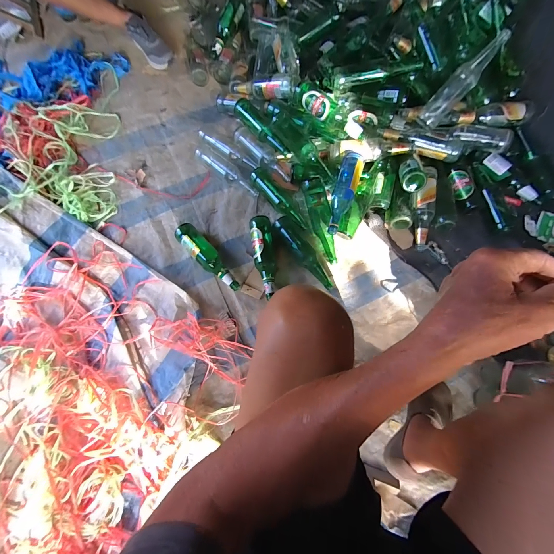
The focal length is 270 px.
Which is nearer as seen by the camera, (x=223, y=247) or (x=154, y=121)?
(x=223, y=247)

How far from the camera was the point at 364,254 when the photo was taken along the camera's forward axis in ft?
2.892

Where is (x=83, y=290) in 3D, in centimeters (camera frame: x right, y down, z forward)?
(-61.2, 4.3, 85.2)

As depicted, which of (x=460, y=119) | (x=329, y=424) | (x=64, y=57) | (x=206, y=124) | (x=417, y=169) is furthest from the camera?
(x=64, y=57)

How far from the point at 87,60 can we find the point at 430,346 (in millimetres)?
1743

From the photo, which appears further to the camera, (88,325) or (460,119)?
(460,119)

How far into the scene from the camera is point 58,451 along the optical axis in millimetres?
709

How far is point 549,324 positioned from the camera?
20.0cm

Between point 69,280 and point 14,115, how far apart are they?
759 mm

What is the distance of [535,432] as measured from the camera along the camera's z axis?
26.9cm

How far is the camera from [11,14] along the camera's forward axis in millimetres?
1319

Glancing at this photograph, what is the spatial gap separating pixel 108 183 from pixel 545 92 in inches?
60.08

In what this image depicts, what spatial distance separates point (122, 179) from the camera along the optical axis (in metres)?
0.995

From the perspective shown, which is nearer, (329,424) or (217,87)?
(329,424)

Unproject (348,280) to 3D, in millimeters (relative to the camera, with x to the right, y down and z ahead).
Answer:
(228, 12, 855)

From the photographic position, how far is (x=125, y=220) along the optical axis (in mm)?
950

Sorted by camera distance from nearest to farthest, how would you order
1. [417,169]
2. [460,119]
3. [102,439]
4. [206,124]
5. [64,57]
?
[102,439] → [417,169] → [460,119] → [206,124] → [64,57]

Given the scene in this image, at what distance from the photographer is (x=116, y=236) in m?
0.925

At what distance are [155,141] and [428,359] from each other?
1.205 metres

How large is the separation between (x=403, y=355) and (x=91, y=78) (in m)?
1.591

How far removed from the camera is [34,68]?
45.12 inches

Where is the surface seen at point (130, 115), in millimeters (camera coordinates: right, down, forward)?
(-611, -676, 1122)

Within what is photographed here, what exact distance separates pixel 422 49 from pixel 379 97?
21.2cm
